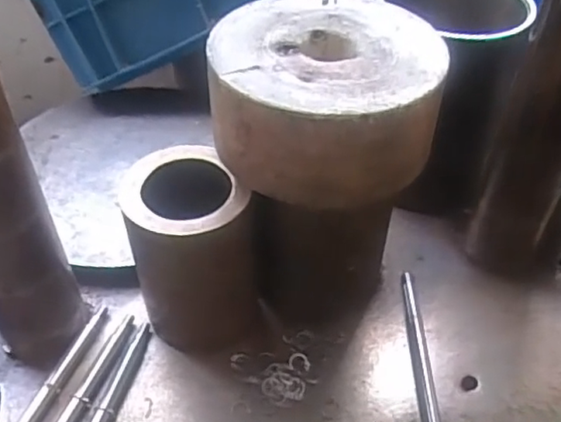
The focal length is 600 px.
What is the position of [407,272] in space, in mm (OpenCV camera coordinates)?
(113, 55, 523)

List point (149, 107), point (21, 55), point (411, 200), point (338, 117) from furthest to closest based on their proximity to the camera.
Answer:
point (21, 55) > point (149, 107) > point (411, 200) > point (338, 117)

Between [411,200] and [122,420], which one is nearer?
[122,420]

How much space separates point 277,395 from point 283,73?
9.08 inches

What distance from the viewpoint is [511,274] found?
507mm

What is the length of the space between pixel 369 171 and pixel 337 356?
0.180 metres

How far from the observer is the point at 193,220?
1.246 ft

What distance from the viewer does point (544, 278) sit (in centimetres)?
51.5

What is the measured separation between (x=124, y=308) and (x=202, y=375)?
94mm

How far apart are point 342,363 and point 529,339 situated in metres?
0.155

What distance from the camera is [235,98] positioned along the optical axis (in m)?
0.342

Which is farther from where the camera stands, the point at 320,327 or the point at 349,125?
the point at 320,327

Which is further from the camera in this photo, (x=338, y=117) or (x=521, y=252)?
(x=521, y=252)

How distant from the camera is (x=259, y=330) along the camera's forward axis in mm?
469

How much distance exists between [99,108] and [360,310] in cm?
37.2

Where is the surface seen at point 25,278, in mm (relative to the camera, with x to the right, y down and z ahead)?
(-173, 46, 410)

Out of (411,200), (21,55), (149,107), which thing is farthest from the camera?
(21,55)

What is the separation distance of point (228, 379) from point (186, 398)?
0.109 feet

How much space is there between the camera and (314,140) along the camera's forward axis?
0.332m

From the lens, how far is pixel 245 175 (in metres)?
0.373

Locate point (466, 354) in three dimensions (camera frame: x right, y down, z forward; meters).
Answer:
(0.148, 0.114, 0.466)

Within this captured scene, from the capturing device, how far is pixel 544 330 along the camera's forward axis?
0.479 meters

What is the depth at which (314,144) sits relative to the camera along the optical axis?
1.095ft
